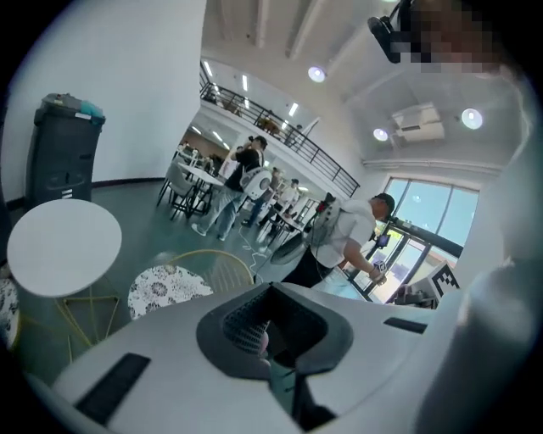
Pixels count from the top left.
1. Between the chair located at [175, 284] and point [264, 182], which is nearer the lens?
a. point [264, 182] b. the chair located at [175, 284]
b. the chair located at [175, 284]
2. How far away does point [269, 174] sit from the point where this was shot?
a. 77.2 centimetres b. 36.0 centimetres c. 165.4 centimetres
c. 165.4 centimetres
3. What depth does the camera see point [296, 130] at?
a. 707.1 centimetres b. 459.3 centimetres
b. 459.3 centimetres
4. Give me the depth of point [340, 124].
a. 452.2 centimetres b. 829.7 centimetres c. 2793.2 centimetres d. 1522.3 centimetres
a. 452.2 centimetres
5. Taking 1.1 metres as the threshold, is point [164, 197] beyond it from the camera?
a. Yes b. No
a. Yes
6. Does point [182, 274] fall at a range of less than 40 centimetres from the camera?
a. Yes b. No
b. No
